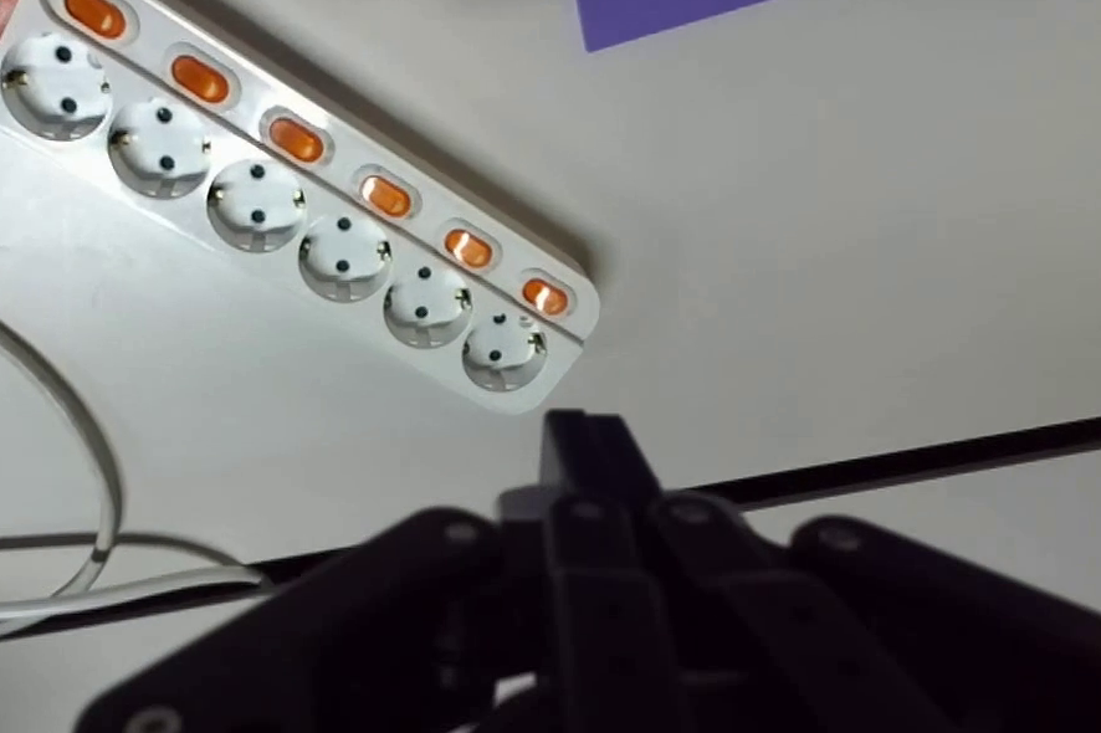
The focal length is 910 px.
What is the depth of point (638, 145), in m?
0.41
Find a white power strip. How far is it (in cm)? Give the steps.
Position in the image: (47, 42)
Endpoints: (169, 226), (265, 67)
Span in the image = √((265 − 169)² + (226 − 67)²) = 186 px
Real span ≈ 7.3 cm
Depth = focal length × real span / span in the image = 910 × 7.3 / 186 = 35.7 cm
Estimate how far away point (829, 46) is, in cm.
40.2
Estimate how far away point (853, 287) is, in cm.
45.9
